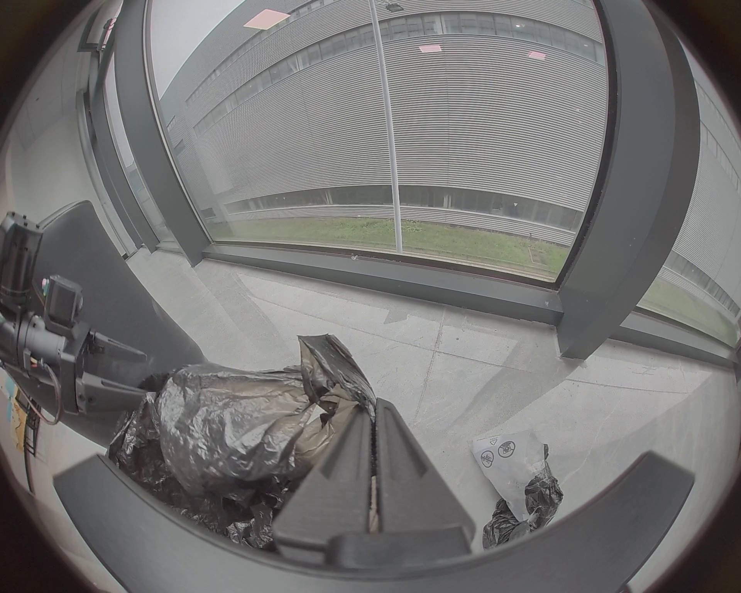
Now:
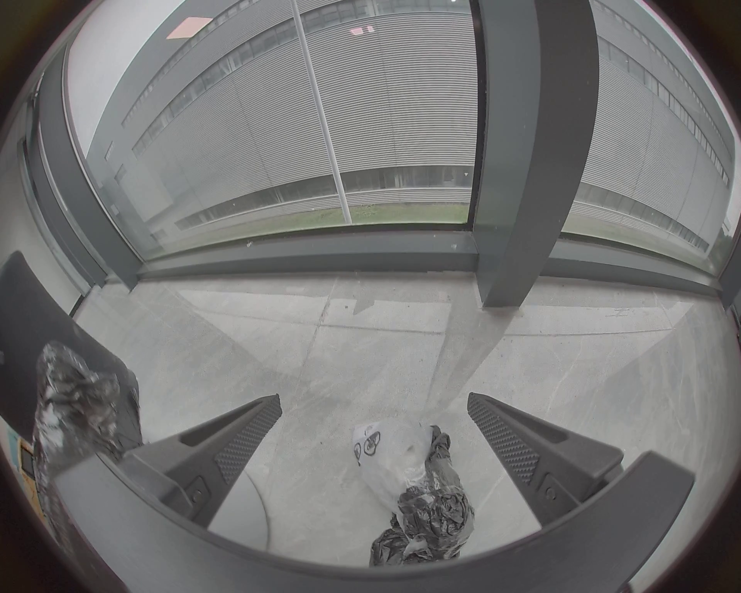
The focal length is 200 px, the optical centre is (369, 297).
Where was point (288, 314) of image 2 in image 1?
[402, 335]
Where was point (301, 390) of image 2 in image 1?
[424, 406]
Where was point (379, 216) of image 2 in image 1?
[488, 262]
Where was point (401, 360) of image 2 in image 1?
[504, 390]
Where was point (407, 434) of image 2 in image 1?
[533, 441]
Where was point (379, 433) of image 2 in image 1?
[512, 442]
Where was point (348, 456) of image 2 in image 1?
[465, 462]
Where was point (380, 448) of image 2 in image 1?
[517, 451]
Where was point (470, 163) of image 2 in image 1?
[571, 239]
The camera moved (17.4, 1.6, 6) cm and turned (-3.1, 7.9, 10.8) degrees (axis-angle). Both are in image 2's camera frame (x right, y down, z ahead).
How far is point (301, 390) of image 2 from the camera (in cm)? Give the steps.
Same point in image 1: (424, 406)
Lens distortion: too large to triangulate
Depth by eye ≈ 25.7 cm
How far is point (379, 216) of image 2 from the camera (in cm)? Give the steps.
Same point in image 1: (488, 262)
Lens distortion: too large to triangulate
Depth by eye ≈ 38.6 cm
